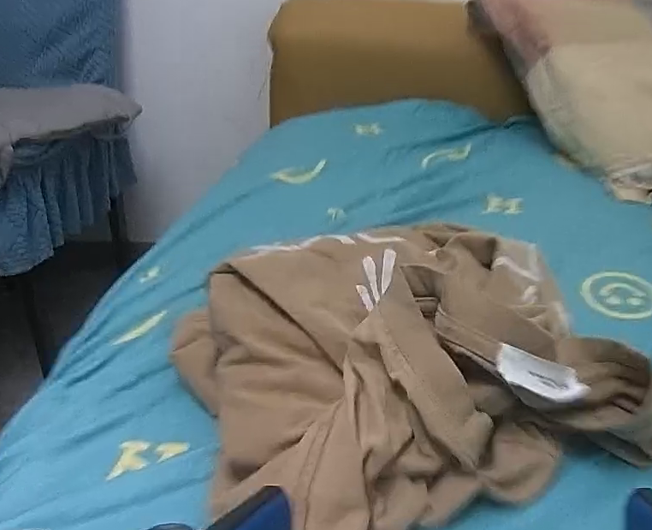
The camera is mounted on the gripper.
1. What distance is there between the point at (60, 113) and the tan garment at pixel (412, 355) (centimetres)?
About 86.3 centimeters apart.
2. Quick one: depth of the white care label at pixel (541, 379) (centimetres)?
Somewhere near 29.0 centimeters.
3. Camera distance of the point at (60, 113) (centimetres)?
95.4 centimeters.
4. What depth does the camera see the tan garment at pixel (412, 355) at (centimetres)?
Roughly 30.0 centimeters.
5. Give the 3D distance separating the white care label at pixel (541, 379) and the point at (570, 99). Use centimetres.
About 60.1 centimeters apart.
